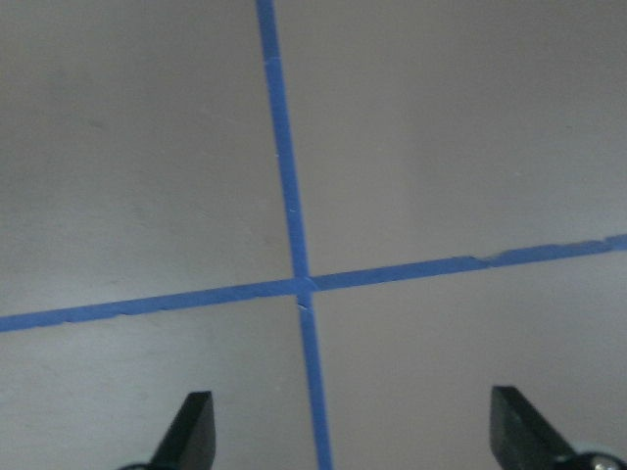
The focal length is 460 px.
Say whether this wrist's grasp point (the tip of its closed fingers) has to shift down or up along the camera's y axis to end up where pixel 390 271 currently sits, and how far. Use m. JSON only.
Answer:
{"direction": "up", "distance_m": 0.035}

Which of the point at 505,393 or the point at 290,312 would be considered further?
the point at 290,312

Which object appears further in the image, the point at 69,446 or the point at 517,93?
the point at 69,446

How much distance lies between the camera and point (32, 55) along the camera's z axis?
0.27m

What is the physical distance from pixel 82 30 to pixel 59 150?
7.1 cm

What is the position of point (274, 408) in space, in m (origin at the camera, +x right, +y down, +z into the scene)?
(-0.027, 0.113, 0.297)

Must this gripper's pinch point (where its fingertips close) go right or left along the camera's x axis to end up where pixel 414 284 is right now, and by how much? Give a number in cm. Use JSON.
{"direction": "right", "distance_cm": 5.0}

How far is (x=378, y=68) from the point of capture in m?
0.27

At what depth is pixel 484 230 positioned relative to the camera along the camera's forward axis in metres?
0.28

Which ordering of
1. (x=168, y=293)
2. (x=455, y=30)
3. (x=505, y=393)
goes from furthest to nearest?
(x=168, y=293)
(x=455, y=30)
(x=505, y=393)

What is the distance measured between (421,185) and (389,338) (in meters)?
0.10

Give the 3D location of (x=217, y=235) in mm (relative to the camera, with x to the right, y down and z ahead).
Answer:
(-60, 0, 280)

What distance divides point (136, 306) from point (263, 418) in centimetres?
10.9

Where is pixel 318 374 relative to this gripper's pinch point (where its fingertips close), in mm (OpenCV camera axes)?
(-10, 32, 133)

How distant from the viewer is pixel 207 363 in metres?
0.29

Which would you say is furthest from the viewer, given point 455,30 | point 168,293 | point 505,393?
point 168,293

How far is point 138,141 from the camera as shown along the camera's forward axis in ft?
0.89

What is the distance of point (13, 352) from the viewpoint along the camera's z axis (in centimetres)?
29.2

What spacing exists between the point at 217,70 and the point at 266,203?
0.08m

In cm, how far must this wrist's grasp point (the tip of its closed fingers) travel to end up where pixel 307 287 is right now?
12.8

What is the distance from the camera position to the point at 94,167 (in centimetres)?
27.4

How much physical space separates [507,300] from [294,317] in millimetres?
134

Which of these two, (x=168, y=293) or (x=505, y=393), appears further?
(x=168, y=293)

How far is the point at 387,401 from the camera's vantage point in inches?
11.65

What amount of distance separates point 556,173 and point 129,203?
25.9 centimetres

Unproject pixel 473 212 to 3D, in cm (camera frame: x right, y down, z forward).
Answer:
(9.6, -1.3, 27.8)

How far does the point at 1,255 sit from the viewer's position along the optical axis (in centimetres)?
28.2
